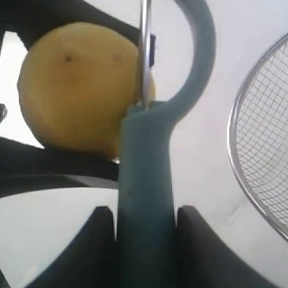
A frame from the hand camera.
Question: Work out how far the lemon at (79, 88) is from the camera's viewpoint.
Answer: 12.3 centimetres

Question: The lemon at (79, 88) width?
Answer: 4.3 centimetres

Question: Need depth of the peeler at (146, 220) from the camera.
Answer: 10.1 centimetres

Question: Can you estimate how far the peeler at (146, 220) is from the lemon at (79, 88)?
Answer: 5.1 centimetres

